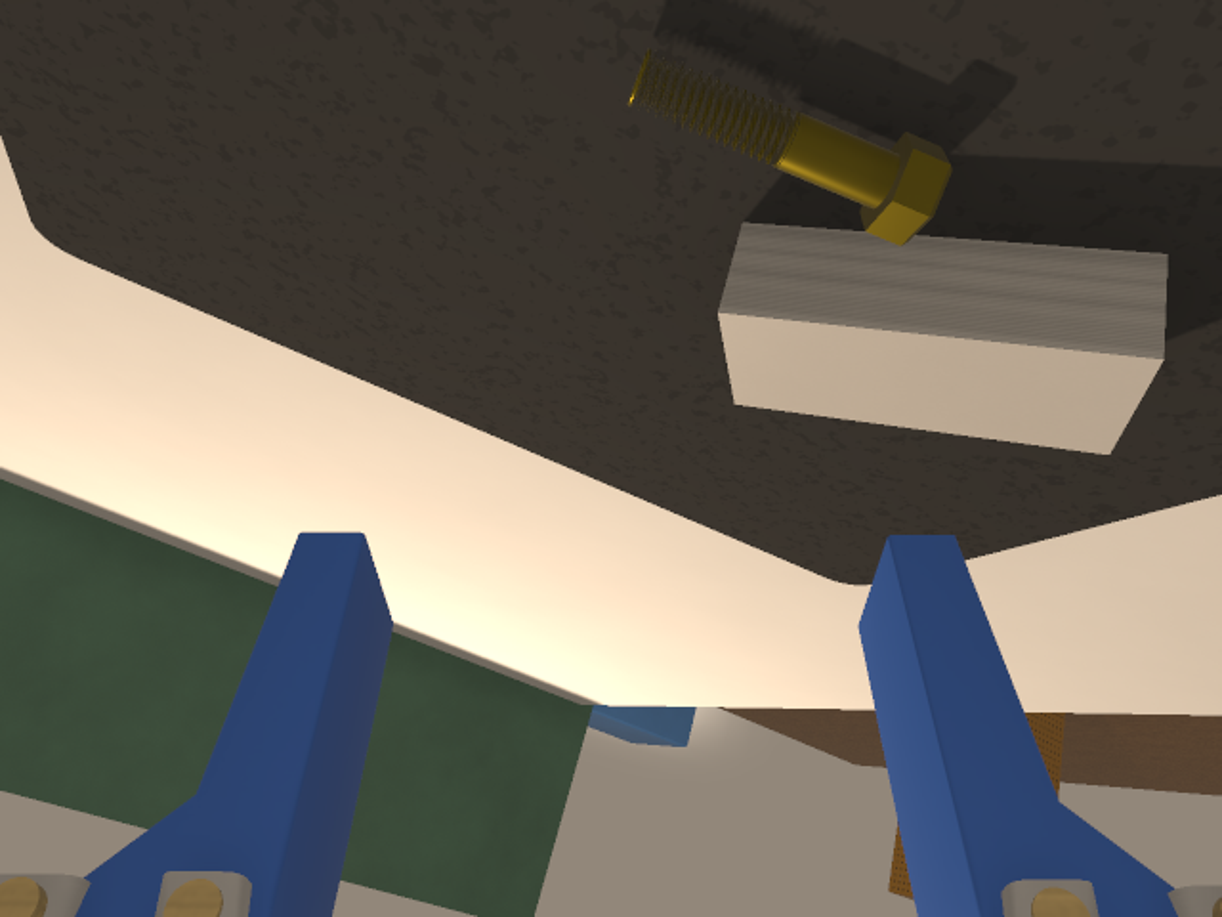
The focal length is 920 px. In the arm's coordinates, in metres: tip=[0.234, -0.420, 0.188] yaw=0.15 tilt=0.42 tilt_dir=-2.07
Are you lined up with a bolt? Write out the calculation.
Bolt: pixel (806, 148)
Where the gripper would land: (777, 42)
Offset right in the picture ≈ 0.009 m
Offset up in the picture ≈ -0.009 m
Picture right, in the arm's axes = (cos(yaw), sin(yaw)) = (cos(0.15), sin(0.15)) = (0.989, 0.149)
Picture up, in the arm's axes = (-sin(yaw), cos(yaw)) = (-0.149, 0.989)
Move = offset right * picture right + offset up * picture up = 0.009 * (0.989, 0.149) + (-0.009) * (-0.149, 0.989) = (0.010, -0.008) m
Target = tip + move = (0.234, -0.420) + (0.010, -0.008) = (0.244, -0.428) m
Distance to move = sqrt(0.010^2 + (-0.008)^2) = 0.013 m
Lined up (within 0.02 m)? 0.013 < 0.02, so yes
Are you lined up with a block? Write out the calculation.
Block: pixel (944, 333)
Where the gripper would land: (777, 42)
Offset right in the picture ≈ 0.041 m
Offset up in the picture ≈ -0.037 m
Picture right, in the arm's axes = (cos(yaw), sin(yaw)) = (cos(0.15), sin(0.15)) = (0.989, 0.149)
Picture up, in the arm's axes = (-sin(yaw), cos(yaw)) = (-0.149, 0.989)
Move = offset right * picture right + offset up * picture up = 0.041 * (0.989, 0.149) + (-0.037) * (-0.149, 0.989) = (0.046, -0.030) m
Target = tip + move = (0.234, -0.420) + (0.046, -0.030) = (0.280, -0.450) m
Distance to move = sqrt(0.046^2 + (-0.030)^2) = 0.055 m
Lined up (within 0.02 m)? 0.055 >= 0.02, so no
